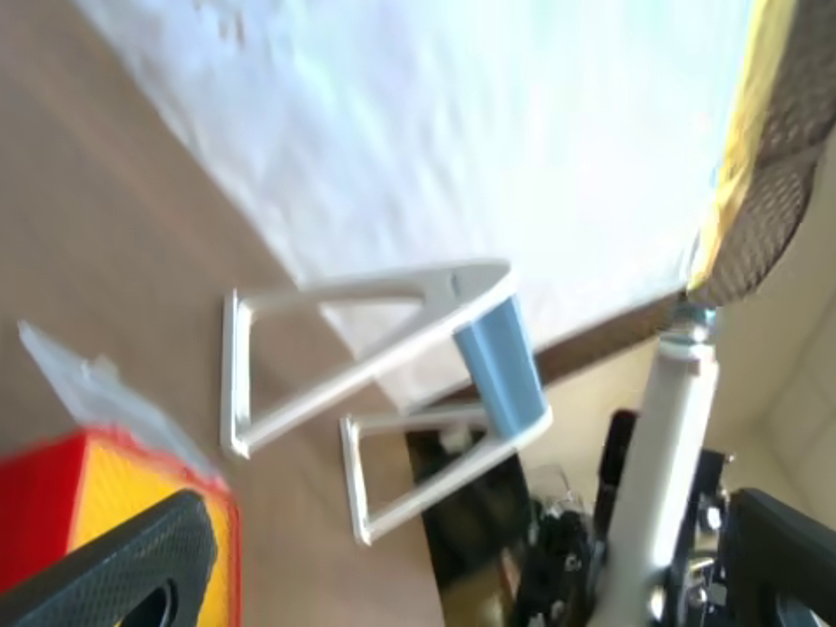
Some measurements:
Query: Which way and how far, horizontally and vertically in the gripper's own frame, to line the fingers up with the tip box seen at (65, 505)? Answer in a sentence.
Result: It's 16.6 cm left and 9.8 cm down.
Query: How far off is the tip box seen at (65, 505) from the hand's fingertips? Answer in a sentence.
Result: That's about 21.3 cm.
